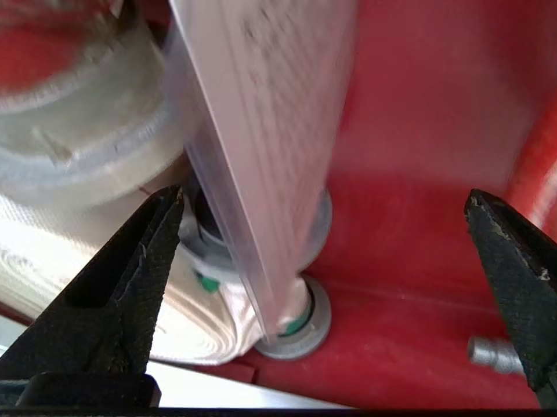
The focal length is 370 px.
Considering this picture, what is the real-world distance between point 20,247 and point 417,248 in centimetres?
33.5

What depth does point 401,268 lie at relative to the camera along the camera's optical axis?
0.427 metres

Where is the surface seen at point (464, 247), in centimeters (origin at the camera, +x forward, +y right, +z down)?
(36.5, 18.5, 3.9)

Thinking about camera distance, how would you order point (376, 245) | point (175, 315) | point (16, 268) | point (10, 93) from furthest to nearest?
point (376, 245)
point (175, 315)
point (16, 268)
point (10, 93)

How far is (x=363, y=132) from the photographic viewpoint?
275 millimetres

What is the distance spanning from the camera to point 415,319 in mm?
459

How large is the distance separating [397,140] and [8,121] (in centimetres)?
22.9

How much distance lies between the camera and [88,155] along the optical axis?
0.497 feet

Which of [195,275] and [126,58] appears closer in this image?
[126,58]

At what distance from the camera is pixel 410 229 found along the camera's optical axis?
1.179ft

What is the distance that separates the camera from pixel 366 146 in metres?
0.285

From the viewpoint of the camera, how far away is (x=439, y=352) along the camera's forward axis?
1.416 feet

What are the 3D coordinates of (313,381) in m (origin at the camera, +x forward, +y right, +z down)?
(0.431, 0.041, 0.199)

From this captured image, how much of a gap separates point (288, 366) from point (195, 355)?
120mm

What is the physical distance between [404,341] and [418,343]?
0.017 metres

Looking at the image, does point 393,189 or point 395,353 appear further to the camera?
point 395,353

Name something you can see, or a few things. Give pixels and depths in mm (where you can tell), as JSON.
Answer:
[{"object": "inspection card", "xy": [266, 145]}, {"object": "rolled white hose", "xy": [39, 260], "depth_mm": 231}]

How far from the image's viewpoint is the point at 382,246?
39.5 cm
